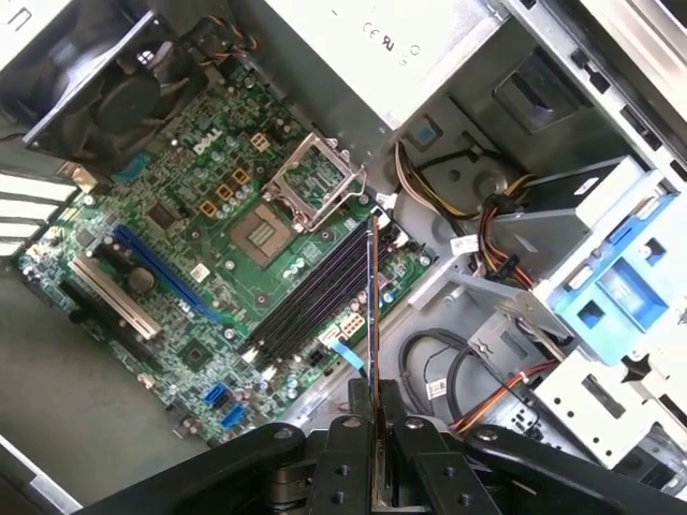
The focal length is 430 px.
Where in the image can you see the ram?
[373,311]

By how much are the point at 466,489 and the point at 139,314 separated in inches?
12.42

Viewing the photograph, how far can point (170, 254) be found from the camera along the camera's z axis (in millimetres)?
346

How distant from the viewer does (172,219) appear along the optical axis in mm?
343

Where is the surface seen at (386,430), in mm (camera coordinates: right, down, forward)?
(12, 48, 121)

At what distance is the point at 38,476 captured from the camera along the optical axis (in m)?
0.200

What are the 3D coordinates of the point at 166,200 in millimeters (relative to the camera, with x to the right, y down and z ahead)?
(-144, -50, 343)

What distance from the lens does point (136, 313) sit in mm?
333

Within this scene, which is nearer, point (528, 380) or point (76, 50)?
point (76, 50)

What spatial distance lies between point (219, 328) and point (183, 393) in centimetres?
6.3

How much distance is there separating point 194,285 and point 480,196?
25.3 cm

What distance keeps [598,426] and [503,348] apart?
10.4cm

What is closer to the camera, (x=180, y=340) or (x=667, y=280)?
(x=667, y=280)

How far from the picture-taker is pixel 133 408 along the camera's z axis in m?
0.324

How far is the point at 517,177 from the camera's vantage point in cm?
36.4

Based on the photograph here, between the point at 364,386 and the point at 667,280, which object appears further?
the point at 667,280

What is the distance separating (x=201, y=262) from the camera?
1.140ft

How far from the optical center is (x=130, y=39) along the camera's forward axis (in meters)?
0.198
